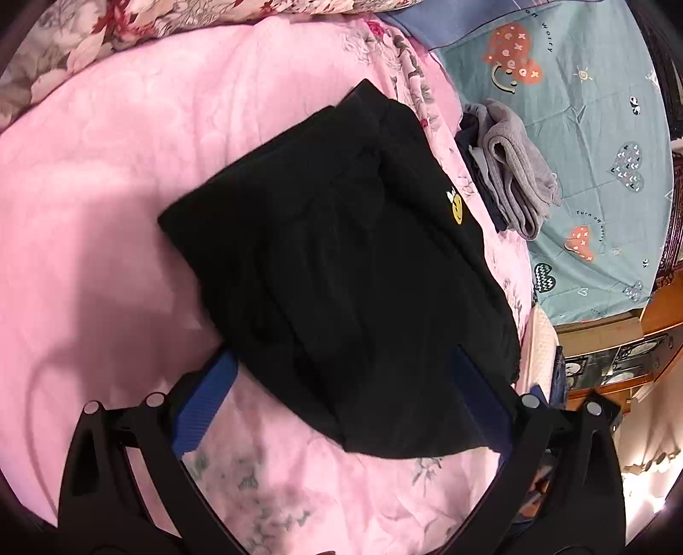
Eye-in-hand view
I need to know which of point column 276, row 377 and point column 369, row 457 is farther from the camera.
=> point column 369, row 457
Which is nearer to us in this shot, point column 384, row 469 or point column 165, row 238?
=> point column 165, row 238
Could you tell me how far apart point column 315, row 439 and point column 369, row 457 really are?
=> 2.2 in
How far from point column 297, row 352 is the black pants at pixel column 341, row 265?
=> 2.4 in
Estimate the distance between the camera and the black pants at pixel column 341, row 265.
=> 6.3 in
